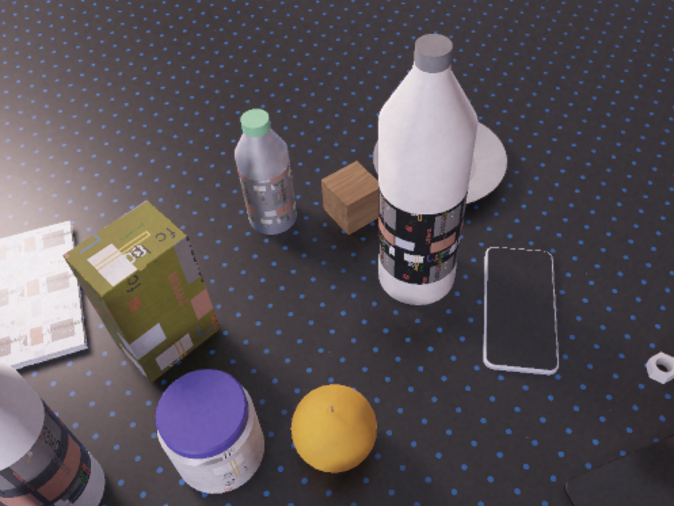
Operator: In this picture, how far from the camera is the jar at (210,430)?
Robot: Roughly 58.5 cm.
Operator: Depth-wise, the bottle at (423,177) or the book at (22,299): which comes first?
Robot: The bottle.
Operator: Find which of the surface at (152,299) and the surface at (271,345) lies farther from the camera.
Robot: The surface at (271,345).
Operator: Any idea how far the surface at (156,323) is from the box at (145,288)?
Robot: Roughly 5.5 cm.
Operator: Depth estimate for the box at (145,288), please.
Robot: Roughly 63.0 cm.
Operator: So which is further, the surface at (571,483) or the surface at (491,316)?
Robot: The surface at (491,316).
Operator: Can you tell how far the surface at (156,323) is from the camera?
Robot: Roughly 67.2 cm.
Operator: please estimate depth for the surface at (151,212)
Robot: Roughly 65.1 cm.
